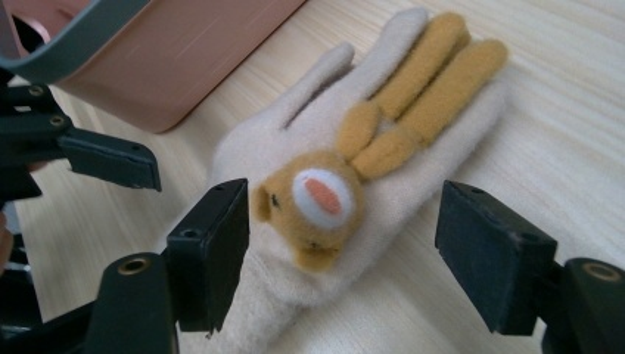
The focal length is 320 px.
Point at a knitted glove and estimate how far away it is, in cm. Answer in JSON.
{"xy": [348, 151], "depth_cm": 13.3}
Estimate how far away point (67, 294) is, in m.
0.215
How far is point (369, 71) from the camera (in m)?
0.153
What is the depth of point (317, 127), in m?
0.145
